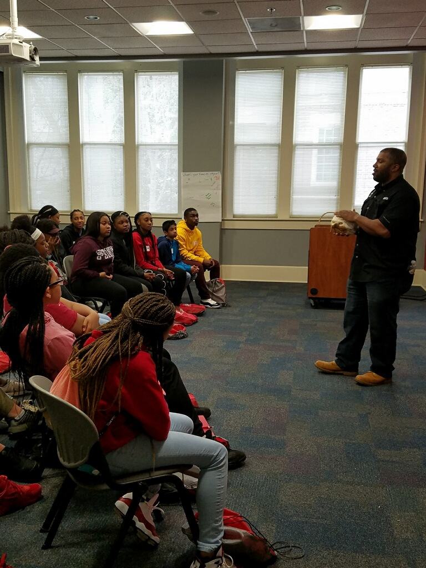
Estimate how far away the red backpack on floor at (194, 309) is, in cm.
572.3
